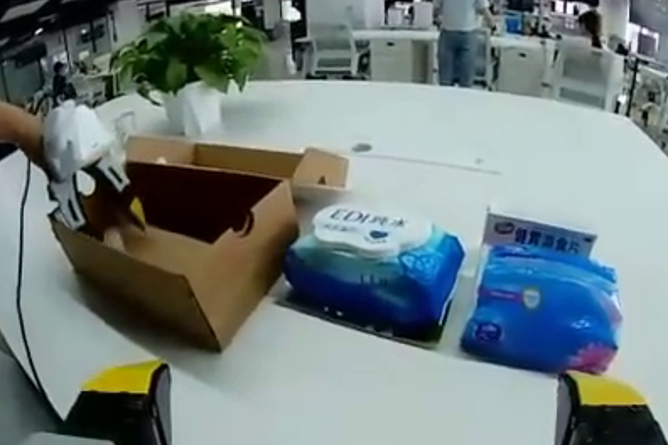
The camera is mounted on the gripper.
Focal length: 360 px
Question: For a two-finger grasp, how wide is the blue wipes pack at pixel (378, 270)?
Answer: around 142 mm

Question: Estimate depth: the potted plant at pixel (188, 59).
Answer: around 666 mm

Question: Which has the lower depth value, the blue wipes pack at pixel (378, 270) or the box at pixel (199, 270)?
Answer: the box

